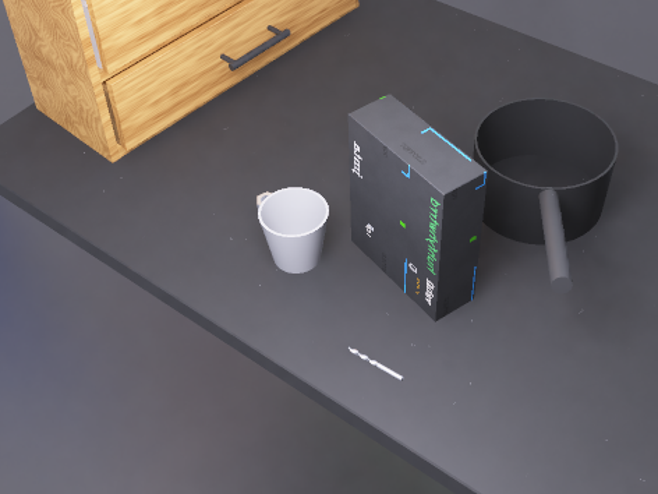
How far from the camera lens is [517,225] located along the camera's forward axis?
3.963 ft

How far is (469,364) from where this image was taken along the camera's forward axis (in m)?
1.101

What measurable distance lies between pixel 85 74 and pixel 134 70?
65 millimetres

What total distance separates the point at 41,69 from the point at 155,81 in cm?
16.7

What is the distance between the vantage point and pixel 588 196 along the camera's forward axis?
3.859 ft

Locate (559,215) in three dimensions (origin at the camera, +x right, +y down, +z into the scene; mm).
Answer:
(257, -35, 1113)

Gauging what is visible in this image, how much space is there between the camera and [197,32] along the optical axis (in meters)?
1.343

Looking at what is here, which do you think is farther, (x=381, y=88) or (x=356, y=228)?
(x=381, y=88)

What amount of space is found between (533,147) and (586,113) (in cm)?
9.3

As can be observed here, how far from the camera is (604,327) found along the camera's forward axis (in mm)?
1131

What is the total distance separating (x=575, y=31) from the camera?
2833 millimetres

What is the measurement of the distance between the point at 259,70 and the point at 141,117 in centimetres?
23.2

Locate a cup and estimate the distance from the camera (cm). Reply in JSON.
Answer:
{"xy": [294, 219], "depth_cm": 122.2}

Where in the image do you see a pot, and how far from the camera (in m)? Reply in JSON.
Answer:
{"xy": [545, 159], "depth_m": 1.323}

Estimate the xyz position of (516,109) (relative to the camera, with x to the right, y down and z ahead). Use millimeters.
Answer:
(239, -175, 1274)

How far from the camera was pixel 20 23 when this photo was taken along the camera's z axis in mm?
1316

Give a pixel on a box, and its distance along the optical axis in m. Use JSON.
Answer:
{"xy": [416, 205], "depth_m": 1.057}

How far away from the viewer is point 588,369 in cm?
109.2

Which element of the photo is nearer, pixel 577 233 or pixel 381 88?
pixel 577 233
